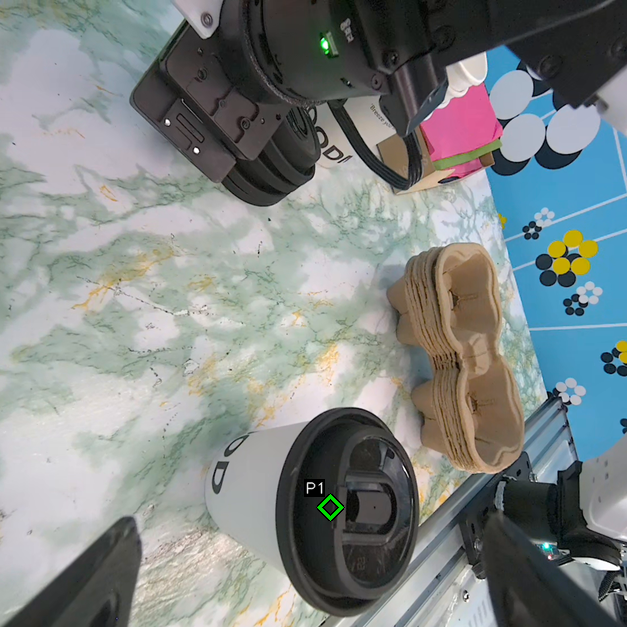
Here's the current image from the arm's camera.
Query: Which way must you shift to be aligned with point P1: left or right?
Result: Right.
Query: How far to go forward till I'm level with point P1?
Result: 5 cm.
